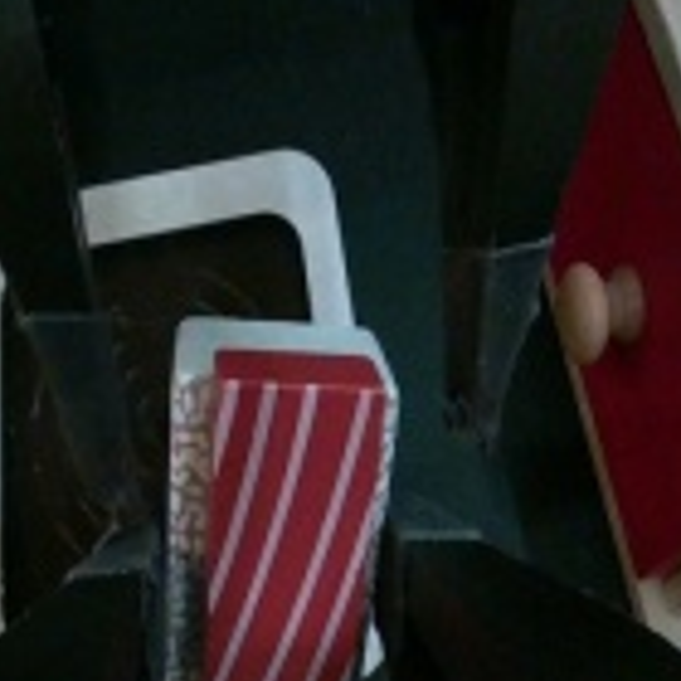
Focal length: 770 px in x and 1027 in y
Between the spot at column 556, row 454 and the spot at column 104, row 659, the more distant from the lens is the spot at column 556, row 454.
The spot at column 201, row 226 appears at a camera distance of 31.0 centimeters.
The estimated depth of the spot at column 634, row 600 from the camera is 26.3 centimeters.
The actual distance between the spot at column 556, row 454 and the spot at column 634, row 600 is close to 4.5 centimeters.
Measured from the camera, the spot at column 143, row 65 is 35.8 centimeters away.
The spot at column 595, row 308 has a depth from the camera of 23.2 centimeters.
The camera sees the spot at column 586, row 625 at a depth of 9.2 centimeters.
